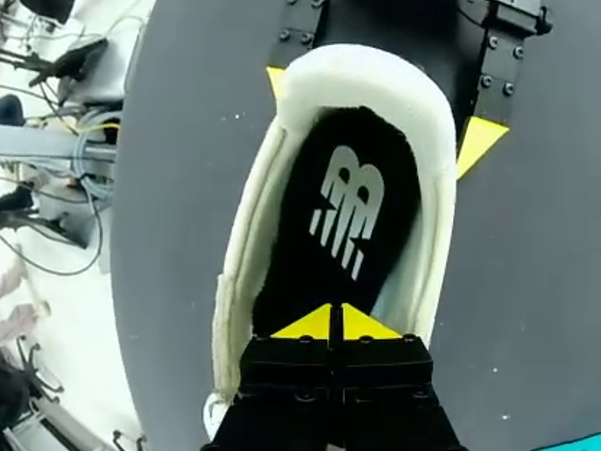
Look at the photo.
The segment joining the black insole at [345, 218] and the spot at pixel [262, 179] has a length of 5.3 centimetres.
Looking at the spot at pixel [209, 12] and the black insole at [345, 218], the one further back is the spot at pixel [209, 12].
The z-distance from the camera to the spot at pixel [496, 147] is 15.1 centimetres.
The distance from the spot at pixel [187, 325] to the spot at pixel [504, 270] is 22.9 centimetres.
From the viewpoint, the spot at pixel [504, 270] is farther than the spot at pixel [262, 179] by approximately 5.9 centimetres.
